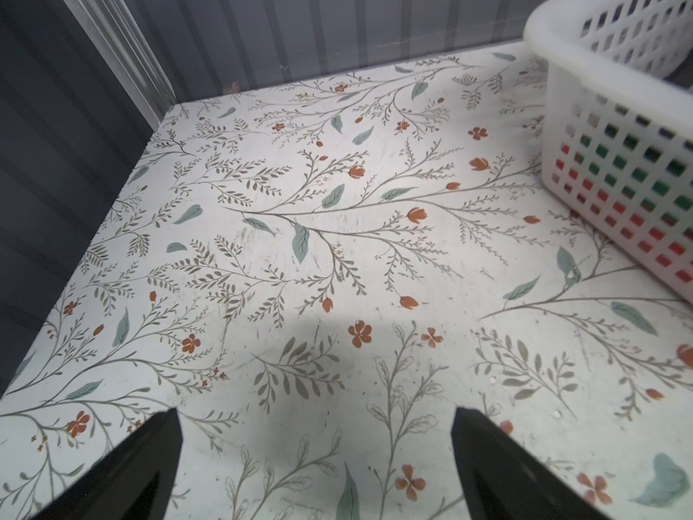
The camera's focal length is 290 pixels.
**Question:** Point the gripper at the white basket located at (634,138): going by the camera picture, up or down?
**Answer:** Up

**Question:** What's the lateral misalignment of the white basket located at (634,138) relative to the jaws?
**Answer:** Right by 6.1 in

